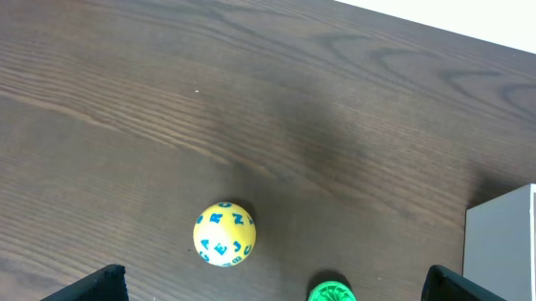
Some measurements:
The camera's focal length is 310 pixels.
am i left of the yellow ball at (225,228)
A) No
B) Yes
A
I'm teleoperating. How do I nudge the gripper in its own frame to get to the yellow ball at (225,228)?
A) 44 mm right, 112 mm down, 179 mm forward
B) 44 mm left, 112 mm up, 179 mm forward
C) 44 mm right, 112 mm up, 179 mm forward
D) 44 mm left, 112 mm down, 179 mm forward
D
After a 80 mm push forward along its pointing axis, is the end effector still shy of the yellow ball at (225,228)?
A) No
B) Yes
B
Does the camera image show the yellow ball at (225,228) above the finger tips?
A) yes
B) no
A
